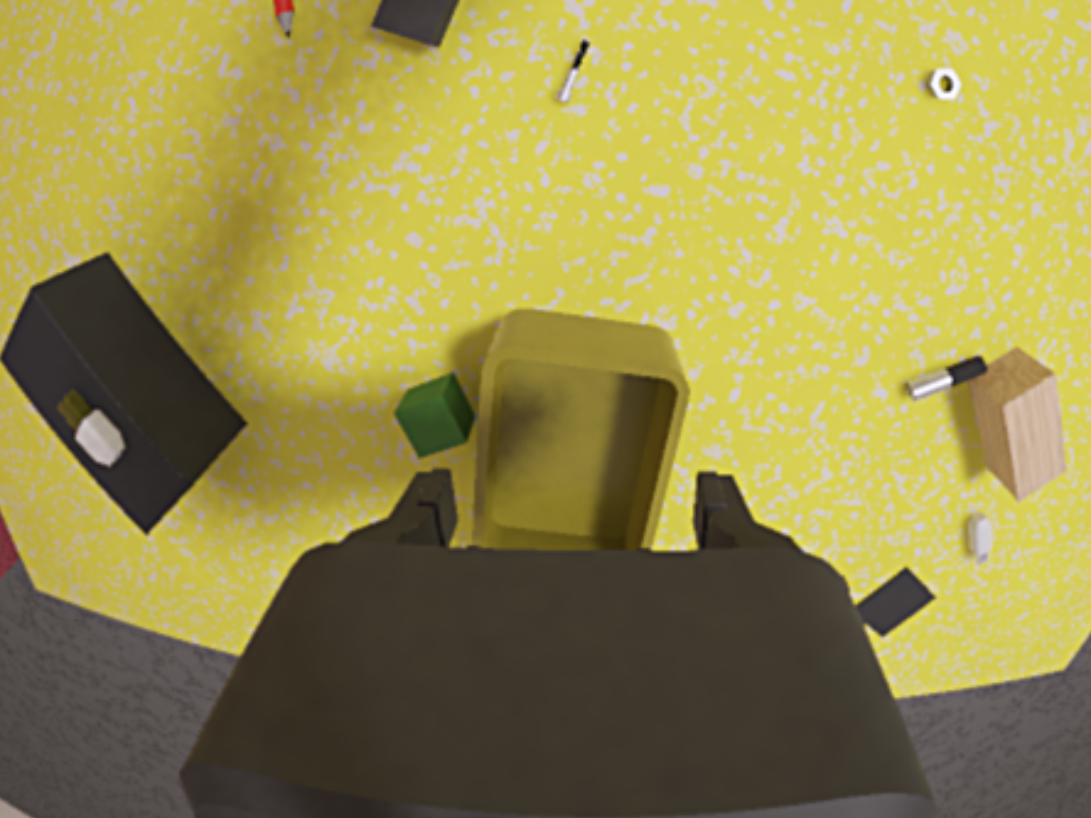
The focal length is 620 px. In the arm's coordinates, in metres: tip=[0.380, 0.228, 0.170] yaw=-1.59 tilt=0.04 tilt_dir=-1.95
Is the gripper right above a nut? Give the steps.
Nut: pixel (949, 84)
Going straight down, the gripper lands at: (578, 352)
Offset right in the image ≈ 0.161 m
Offset up in the image ≈ 0.126 m
Image right, in the arm's axes = (cos(yaw), sin(yaw)) = (cos(-1.59), sin(-1.59)) = (-0.019, -1.000)
Image up, in the arm's axes = (-sin(yaw), cos(yaw)) = (1.000, -0.019)
Move = offset right × image right + offset up × image up = 0.161 × (-0.019, -1.000) + 0.126 × (1.000, -0.019) = (0.123, -0.163) m
New position = tip + move = (0.380, 0.228) + (0.123, -0.163) = (0.503, 0.065) m
Length of the move = √(0.123² + (-0.163)²) = 0.204 m
Lined up (within 0.02 m)? 0.204 ≥ 0.02, so no
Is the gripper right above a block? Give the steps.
Block: pixel (436, 416)
Going straight down, the gripper lands at: (578, 352)
Offset right in the image ≈ -0.061 m
Offset up in the image ≈ -0.019 m
Image right, in the arm's axes = (cos(yaw), sin(yaw)) = (cos(-1.59), sin(-1.59)) = (-0.019, -1.000)
Image up, in the arm's axes = (-sin(yaw), cos(yaw)) = (1.000, -0.019)
Move = offset right × image right + offset up × image up = -0.061 × (-0.019, -1.000) + (-0.019) × (1.000, -0.019) = (-0.018, 0.061) m
New position = tip + move = (0.380, 0.228) + (-0.018, 0.061) = (0.362, 0.289) m
Length of the move = √((-0.018)² + 0.061²) = 0.064 m
Lined up (within 0.02 m)? 0.064 ≥ 0.02, so no
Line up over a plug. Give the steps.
Plug: pixel (92, 428)
Going straight down, the gripper lands at: (578, 352)
Offset right in the image ≈ -0.210 m
Offset up in the image ≈ -0.001 m
Image right, in the arm's axes = (cos(yaw), sin(yaw)) = (cos(-1.59), sin(-1.59)) = (-0.019, -1.000)
Image up, in the arm's axes = (-sin(yaw), cos(yaw)) = (1.000, -0.019)
Move = offset right × image right + offset up × image up = -0.210 × (-0.019, -1.000) + (-0.001) × (1.000, -0.019) = (0.003, 0.210) m
New position = tip + move = (0.380, 0.228) + (0.003, 0.210) = (0.383, 0.438) m
Length of the move = √(0.003² + 0.210²) = 0.210 m
Lined up before moving (within 0.02 m)? 0.210 ≥ 0.02, so no
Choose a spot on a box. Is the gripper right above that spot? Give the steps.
Box: pixel (124, 381)
Going straight down, the gripper lands at: (578, 352)
Offset right in the image ≈ -0.204 m
Offset up in the image ≈ 0.010 m (measured in the arm's xy plane; from this camera angle, the point appears below the landing spot)
Image right, in the arm's axes = (cos(yaw), sin(yaw)) = (cos(-1.59), sin(-1.59)) = (-0.019, -1.000)
Image up, in the arm's axes = (-sin(yaw), cos(yaw)) = (1.000, -0.019)
Move = offset right × image right + offset up × image up = -0.204 × (-0.019, -1.000) + 0.010 × (1.000, -0.019) = (0.014, 0.204) m
New position = tip + move = (0.380, 0.228) + (0.014, 0.204) = (0.394, 0.432) m
Length of the move = √(0.014² + 0.204²) = 0.204 m
Lined up (within 0.02 m)? 0.204 ≥ 0.02, so no
